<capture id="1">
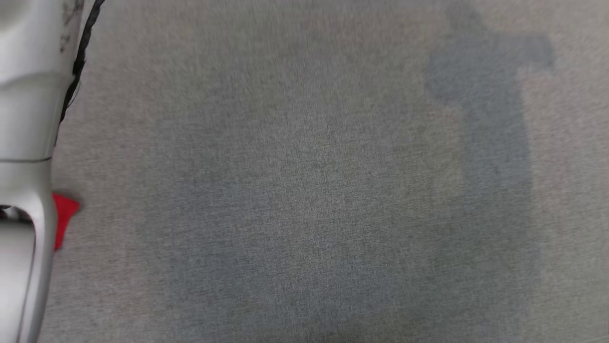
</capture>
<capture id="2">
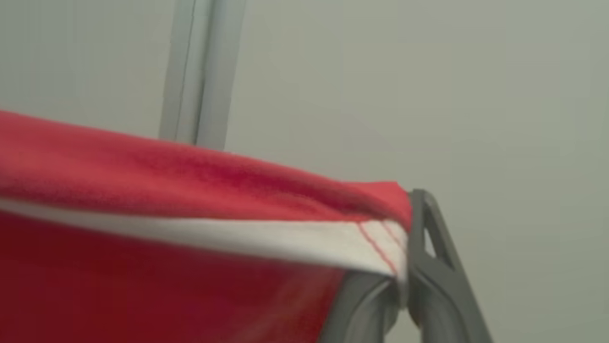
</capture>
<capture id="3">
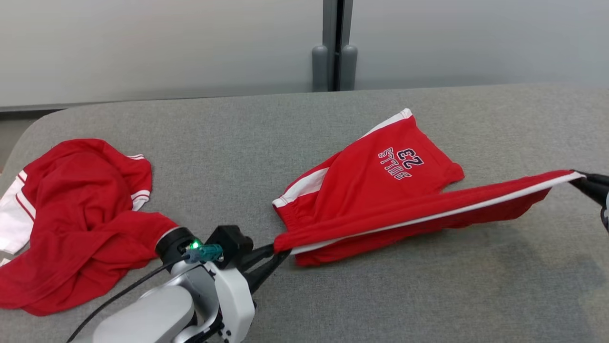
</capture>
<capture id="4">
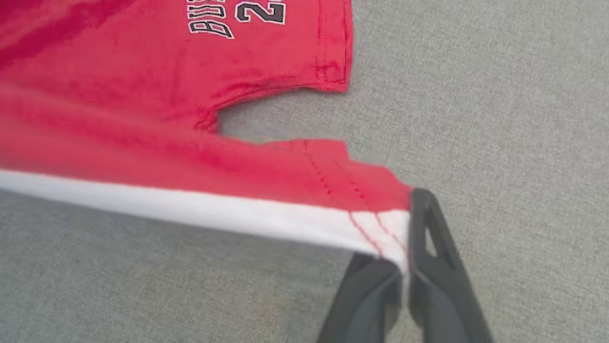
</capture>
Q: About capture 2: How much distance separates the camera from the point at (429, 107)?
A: Approx. 41.6 cm.
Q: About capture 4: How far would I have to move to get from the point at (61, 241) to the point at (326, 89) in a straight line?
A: Approx. 16.5 cm.
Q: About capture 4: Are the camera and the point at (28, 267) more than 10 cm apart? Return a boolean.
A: True
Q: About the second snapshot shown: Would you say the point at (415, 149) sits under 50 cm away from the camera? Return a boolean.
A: True
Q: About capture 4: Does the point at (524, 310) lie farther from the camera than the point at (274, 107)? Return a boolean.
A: False
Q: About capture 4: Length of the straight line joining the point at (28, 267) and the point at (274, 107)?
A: Approx. 15.4 cm.
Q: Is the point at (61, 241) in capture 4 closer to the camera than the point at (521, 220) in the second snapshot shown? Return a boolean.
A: True
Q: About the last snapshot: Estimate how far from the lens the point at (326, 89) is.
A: Approx. 25.9 cm.
